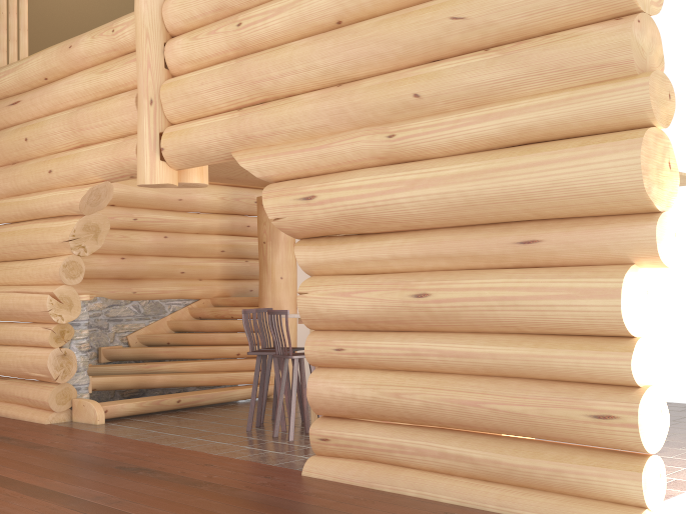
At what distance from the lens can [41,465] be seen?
784 cm

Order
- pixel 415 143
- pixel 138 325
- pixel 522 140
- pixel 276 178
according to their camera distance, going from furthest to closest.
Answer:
pixel 138 325 > pixel 276 178 > pixel 415 143 > pixel 522 140

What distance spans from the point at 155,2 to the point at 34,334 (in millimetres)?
4282

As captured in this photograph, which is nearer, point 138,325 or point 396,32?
point 396,32

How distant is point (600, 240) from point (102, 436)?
19.8 ft

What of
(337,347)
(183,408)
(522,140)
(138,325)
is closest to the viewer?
(522,140)

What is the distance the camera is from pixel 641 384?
17.6ft

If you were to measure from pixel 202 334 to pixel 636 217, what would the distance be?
27.4ft

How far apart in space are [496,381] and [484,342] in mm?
279

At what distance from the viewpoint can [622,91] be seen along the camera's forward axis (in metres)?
5.41

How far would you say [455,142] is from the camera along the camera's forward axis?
20.8 ft

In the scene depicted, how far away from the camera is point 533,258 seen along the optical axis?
5930mm

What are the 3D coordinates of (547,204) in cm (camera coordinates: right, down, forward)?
(133, -34, 574)

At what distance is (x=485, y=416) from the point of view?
6.00 m

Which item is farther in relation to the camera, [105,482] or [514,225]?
[105,482]

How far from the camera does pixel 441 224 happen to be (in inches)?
254

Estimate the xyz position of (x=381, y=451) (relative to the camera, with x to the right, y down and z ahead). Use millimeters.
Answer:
(290, 1480, 6708)

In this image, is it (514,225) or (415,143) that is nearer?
(514,225)

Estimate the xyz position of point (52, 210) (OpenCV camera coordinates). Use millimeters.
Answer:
(-3403, -544, 10545)

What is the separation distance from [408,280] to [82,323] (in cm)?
563

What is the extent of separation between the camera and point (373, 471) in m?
6.71

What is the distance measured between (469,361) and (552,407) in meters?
0.74

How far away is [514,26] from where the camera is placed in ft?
19.8
